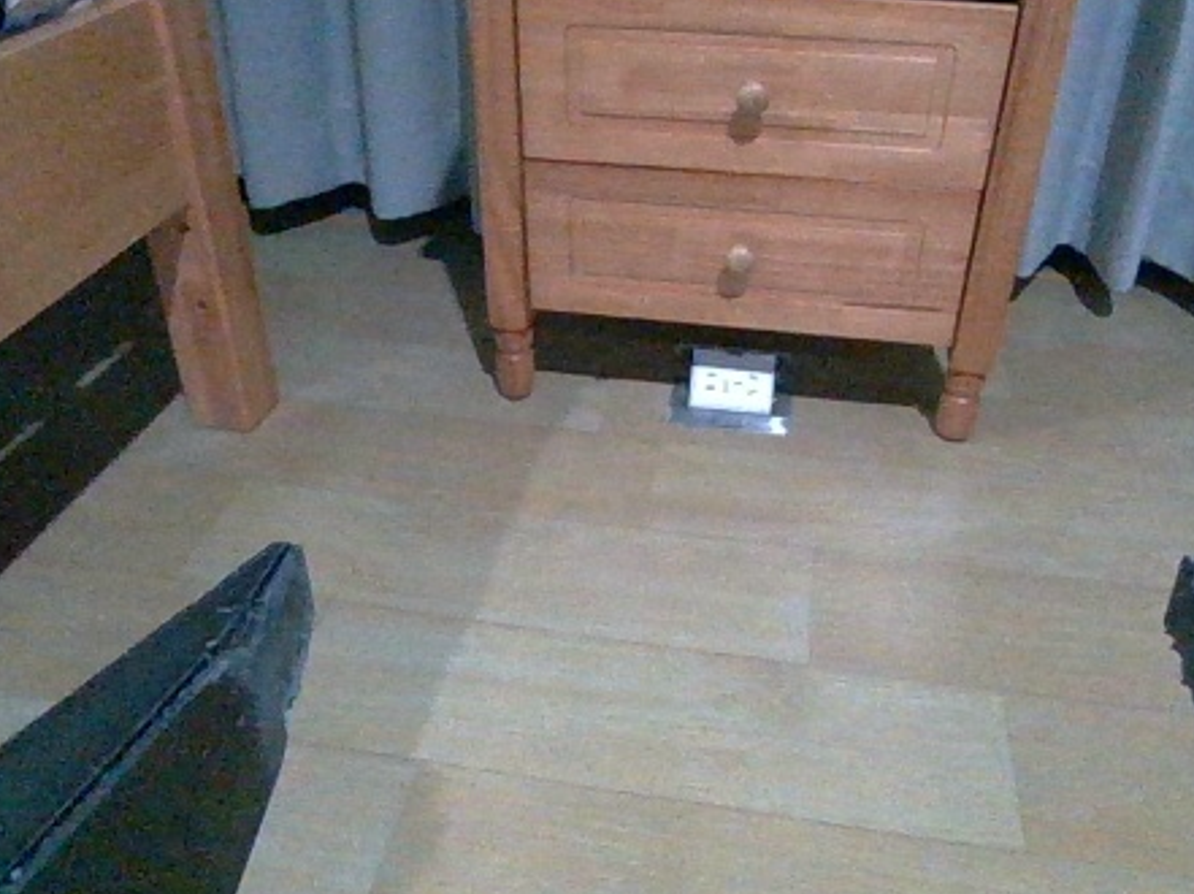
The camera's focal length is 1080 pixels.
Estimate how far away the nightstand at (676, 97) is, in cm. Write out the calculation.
Actual span ≈ 44.4 cm
Opposite edges: (476, 79), (1045, 132)
Apparent span = √((1045 - 476)² + (132 - 79)²) = 571 px
Depth = focal length · actual span / apparent span = 1080 · 44.4 / 571 = 84.0 cm
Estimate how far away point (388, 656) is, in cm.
76.6
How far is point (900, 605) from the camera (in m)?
0.82
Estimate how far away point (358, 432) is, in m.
0.99
